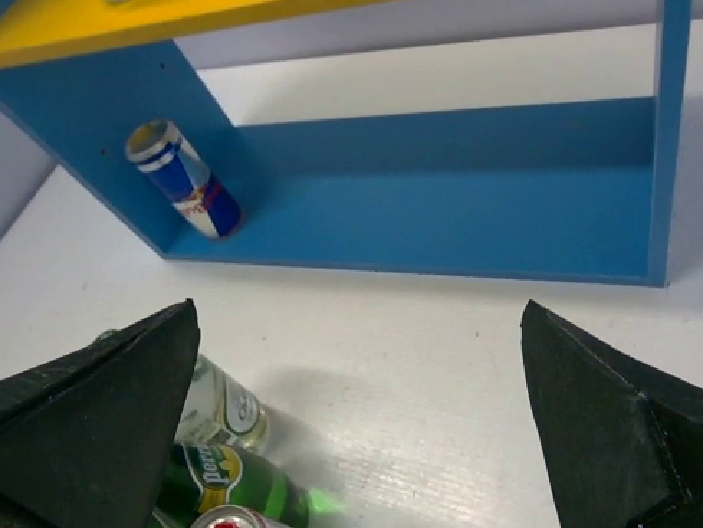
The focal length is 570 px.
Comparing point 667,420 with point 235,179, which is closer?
point 667,420

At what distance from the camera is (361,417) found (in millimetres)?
452

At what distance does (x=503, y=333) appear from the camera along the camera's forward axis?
44.5 centimetres

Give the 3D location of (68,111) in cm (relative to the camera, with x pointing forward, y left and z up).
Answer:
(52.4, 26.0, 14.0)

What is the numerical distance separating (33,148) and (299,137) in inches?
17.90

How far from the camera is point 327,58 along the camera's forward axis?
763mm

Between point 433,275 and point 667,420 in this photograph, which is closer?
point 667,420

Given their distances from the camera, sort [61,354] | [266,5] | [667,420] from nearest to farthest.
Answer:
[667,420] < [266,5] < [61,354]

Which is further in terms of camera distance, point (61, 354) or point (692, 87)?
point (61, 354)

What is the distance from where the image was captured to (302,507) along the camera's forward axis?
414 mm

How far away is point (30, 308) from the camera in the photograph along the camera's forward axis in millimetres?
696

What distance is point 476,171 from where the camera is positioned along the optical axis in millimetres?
539

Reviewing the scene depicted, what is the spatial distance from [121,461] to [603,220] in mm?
435

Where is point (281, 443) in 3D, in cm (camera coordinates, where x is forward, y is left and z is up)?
(46.6, 5.7, -14.6)

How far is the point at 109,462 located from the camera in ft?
0.35

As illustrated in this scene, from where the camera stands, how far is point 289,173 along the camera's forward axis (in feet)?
2.11

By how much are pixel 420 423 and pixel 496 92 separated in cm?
36.6

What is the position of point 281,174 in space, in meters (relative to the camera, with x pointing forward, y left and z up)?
(0.647, 0.080, 0.102)

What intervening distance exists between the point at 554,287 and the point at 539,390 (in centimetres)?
34.3

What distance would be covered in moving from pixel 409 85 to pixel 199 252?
31.0 cm

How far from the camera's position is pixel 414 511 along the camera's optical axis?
0.40 m

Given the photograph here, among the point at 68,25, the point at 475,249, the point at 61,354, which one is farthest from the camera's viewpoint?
the point at 61,354

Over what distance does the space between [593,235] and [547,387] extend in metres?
0.37
